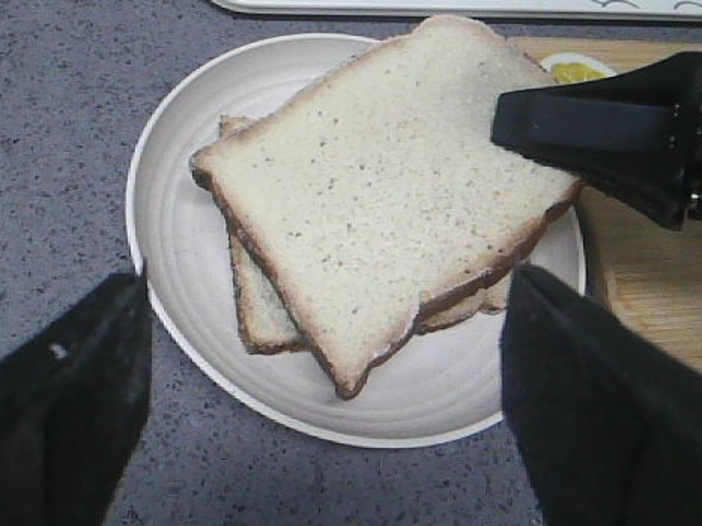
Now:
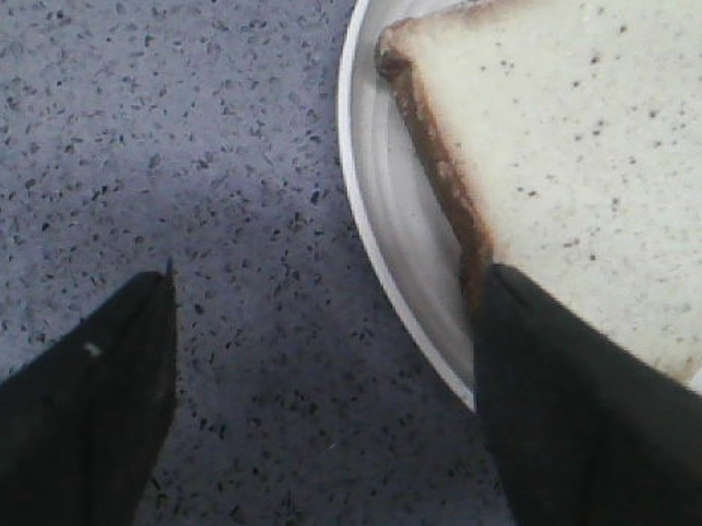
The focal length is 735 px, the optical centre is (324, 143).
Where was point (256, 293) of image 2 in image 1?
hidden
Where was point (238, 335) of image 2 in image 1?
hidden
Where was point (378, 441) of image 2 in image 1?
[194, 455]
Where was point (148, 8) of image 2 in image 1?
out of view
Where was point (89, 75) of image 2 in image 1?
out of view
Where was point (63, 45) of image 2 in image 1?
out of view
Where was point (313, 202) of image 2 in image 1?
hidden
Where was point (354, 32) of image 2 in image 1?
[133, 177]
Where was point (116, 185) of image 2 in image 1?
out of view
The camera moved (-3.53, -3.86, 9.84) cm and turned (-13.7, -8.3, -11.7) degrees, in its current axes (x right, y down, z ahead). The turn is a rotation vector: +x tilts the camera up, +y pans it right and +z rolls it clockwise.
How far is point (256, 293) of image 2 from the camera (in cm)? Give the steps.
In image 1: hidden, so can't triangulate
Depth ≈ 19.7 cm
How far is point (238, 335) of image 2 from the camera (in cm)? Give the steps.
In image 1: hidden, so can't triangulate
Depth ≈ 19.2 cm
